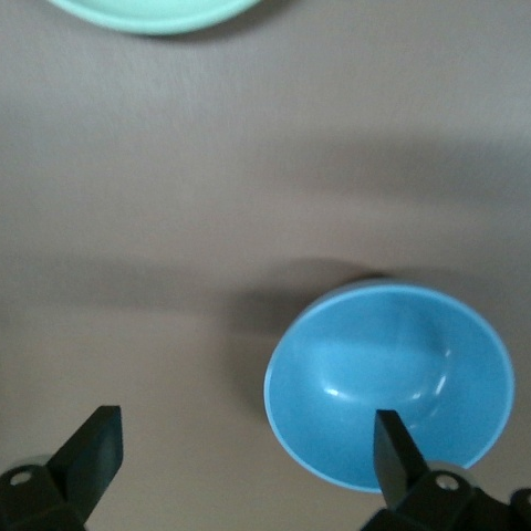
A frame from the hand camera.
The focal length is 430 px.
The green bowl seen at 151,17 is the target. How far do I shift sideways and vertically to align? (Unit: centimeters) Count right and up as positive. -5.5, 18.8
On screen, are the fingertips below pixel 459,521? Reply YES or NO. NO
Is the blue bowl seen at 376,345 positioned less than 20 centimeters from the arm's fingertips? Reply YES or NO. YES
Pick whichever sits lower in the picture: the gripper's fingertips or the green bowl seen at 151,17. the gripper's fingertips
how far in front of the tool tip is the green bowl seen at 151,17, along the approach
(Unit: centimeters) 7.3
